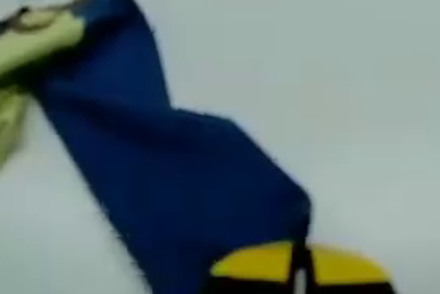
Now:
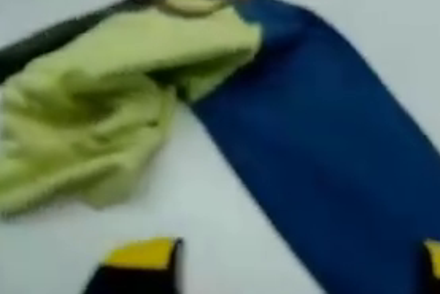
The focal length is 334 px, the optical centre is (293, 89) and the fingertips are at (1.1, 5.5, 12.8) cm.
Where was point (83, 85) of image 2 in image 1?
out of view
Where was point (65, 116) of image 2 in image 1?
out of view
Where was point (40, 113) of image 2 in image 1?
out of view
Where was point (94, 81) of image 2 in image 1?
out of view
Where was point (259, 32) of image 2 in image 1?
[82, 25]
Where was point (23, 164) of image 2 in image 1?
out of view
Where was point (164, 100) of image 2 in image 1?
[17, 100]
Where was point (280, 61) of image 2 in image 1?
[104, 45]
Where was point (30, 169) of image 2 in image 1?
out of view
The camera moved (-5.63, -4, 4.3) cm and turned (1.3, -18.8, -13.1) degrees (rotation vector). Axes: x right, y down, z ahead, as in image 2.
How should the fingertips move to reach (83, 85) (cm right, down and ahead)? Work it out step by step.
In image 1: out of view, so can't triangulate
Depth by eye ≈ 22.1 cm
Right of the camera ≈ -16.2 cm
Down from the camera ≈ -0.4 cm
From the fingertips = (right, down, depth) − fingertips = (-16.2, -0.4, 22.1) − (1.1, 5.5, 12.8) = (-17.3, -5.9, 9.3) cm
Would closing now pinch that exact spot? no
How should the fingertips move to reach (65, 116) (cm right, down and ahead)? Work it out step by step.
In image 1: out of view, so can't triangulate
Depth by eye ≈ 22.8 cm
Right of the camera ≈ -18.7 cm
Down from the camera ≈ 2.2 cm
From the fingertips = (right, down, depth) − fingertips = (-18.7, 2.2, 22.8) − (1.1, 5.5, 12.8) = (-19.8, -3.3, 10.0) cm
Would closing now pinch that exact spot? no
